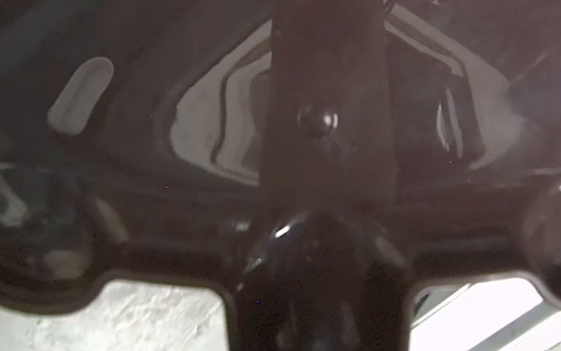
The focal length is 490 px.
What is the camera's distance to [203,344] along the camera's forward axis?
0.183 meters

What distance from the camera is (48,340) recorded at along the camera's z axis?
0.193 m

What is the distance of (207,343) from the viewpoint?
0.183 metres

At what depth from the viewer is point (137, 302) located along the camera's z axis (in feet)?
0.578
